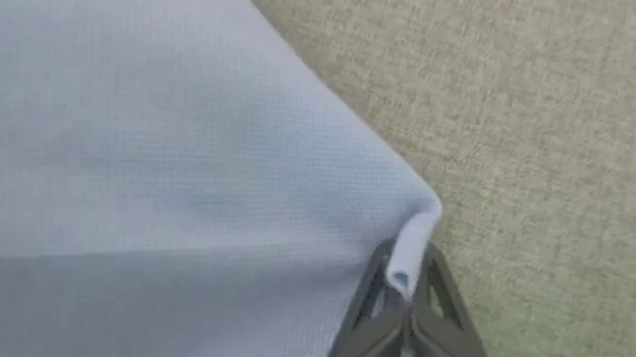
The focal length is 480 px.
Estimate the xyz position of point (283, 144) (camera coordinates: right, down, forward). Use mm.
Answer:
(-7, -7, 107)

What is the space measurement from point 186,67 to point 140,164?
2.3 centimetres

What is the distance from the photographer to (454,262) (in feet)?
0.339

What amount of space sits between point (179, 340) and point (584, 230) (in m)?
0.094

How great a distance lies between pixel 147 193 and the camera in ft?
0.359

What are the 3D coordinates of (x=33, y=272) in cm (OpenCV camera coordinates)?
(-5.7, 1.9, 10.6)

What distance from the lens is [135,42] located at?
0.370 feet

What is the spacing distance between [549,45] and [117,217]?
109mm

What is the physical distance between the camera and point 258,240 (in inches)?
4.19

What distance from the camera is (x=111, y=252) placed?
0.107m

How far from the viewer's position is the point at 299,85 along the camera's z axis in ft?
0.353

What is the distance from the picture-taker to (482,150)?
10.9 centimetres

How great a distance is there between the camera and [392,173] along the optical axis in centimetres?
10.2

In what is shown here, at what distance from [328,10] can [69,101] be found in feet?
0.198

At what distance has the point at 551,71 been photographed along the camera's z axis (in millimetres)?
114

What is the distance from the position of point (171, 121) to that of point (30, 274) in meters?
0.041

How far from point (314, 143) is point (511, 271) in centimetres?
5.3

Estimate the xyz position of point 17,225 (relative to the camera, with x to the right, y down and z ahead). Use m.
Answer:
(-0.060, 0.010, 0.108)
